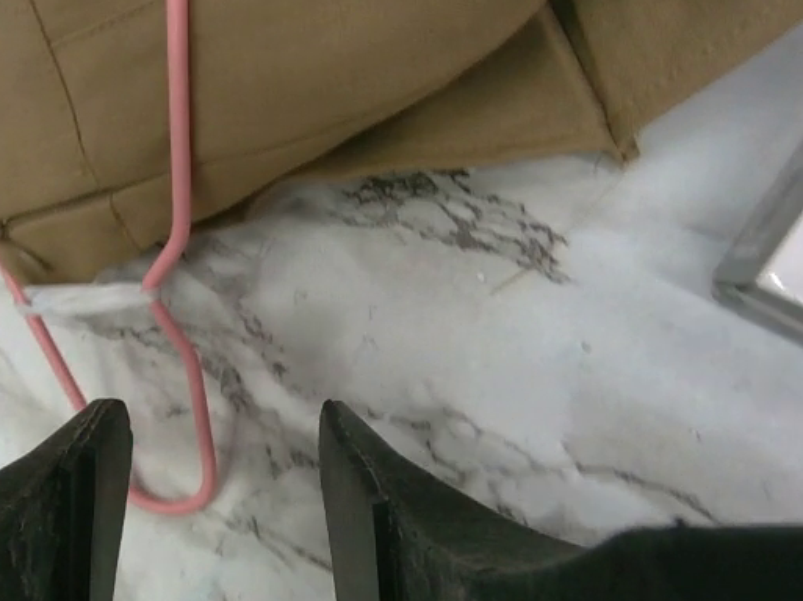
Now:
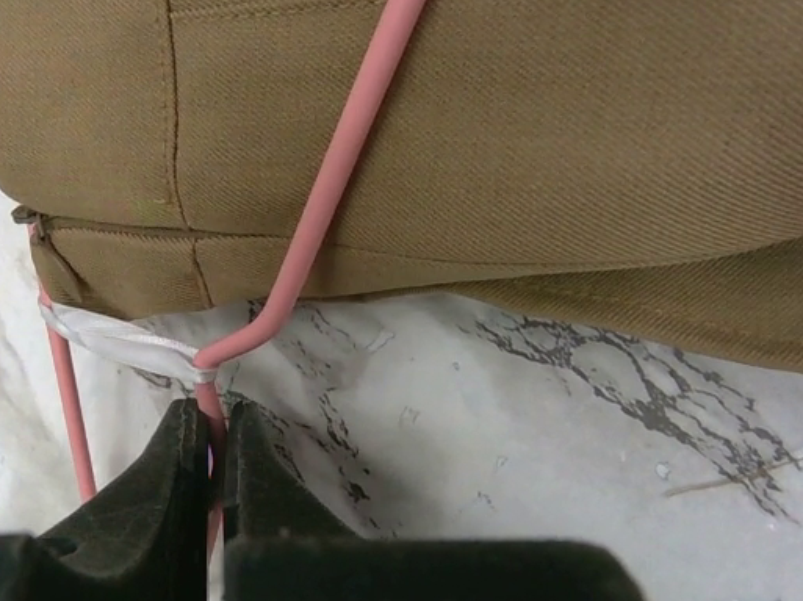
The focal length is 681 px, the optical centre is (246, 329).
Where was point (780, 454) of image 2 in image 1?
[551, 237]
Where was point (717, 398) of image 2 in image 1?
[501, 212]
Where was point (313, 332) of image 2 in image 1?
[217, 258]
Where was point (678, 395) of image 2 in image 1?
[475, 218]
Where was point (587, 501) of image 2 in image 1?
[439, 317]
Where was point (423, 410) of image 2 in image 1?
[309, 289]
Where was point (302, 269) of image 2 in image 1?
[172, 182]
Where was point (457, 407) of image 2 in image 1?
[332, 279]
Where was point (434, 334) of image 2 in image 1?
[301, 230]
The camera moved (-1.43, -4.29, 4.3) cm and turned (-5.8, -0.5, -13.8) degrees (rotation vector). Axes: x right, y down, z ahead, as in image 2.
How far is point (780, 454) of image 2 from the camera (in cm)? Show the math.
Match in image 1: (551, 237)
Lens distortion: too large to triangulate
Depth ≈ 12.1 cm
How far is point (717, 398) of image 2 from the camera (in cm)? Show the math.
Match in image 1: (501, 212)
Lens distortion: small
Corrected for the turn = (501, 212) rotated by (5.8, 0.5, 13.8) degrees = (542, 207)
Disparity in y = 207 − 398 = -191 px
Pixels from centre = 207 − 329 = -122 px
Depth = (focal length × move down − pixels from centre × move ahead) / disparity = (681 × (-4.29) − (-122) × 4.3) / (-191) = (-2921.49 − (-524.6)) / (-191) = -2396.89 / (-191) = 12.5 cm
